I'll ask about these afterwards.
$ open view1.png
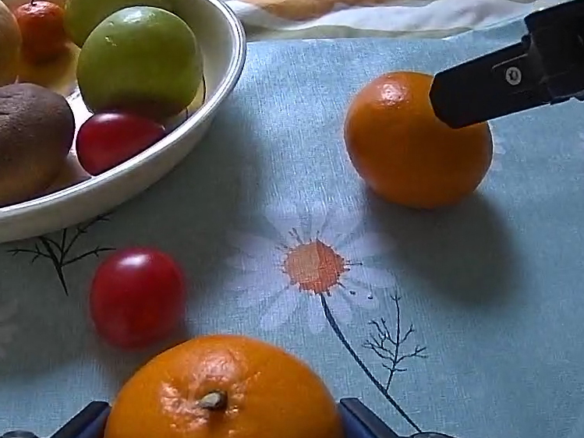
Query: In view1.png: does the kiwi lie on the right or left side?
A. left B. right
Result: A. left
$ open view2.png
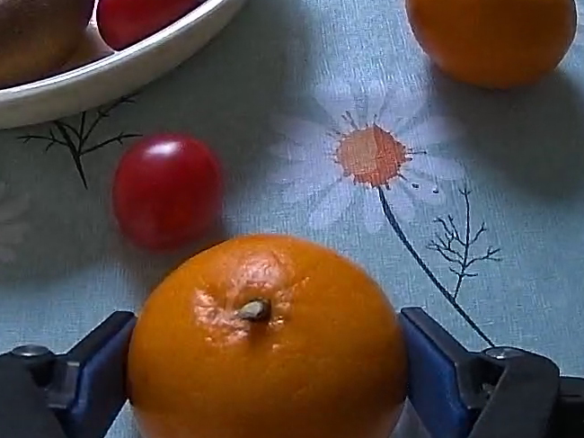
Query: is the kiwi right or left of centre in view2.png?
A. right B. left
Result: B. left
